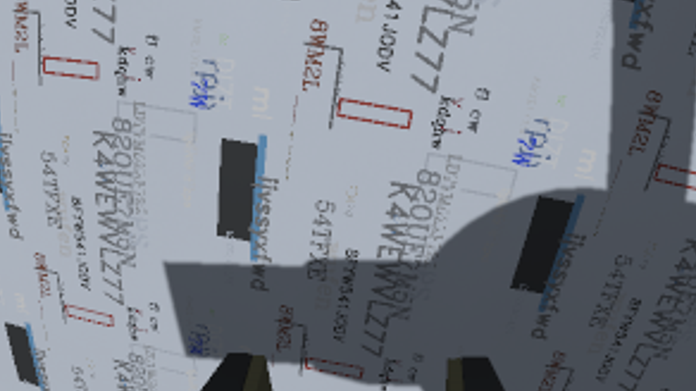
<question>Checking: how far is the sheet of paper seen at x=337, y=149 from my camera right now?</question>
<answer>Roughly 11.3 centimetres</answer>
<question>How much left-right adjustment before the fingers are lined up with the sheet of paper?</question>
<answer>Left 0.4 centimetres</answer>
<question>Teleop question: on the wrist feed, do I drive up or down to aim at the sheet of paper?</question>
<answer>Up</answer>
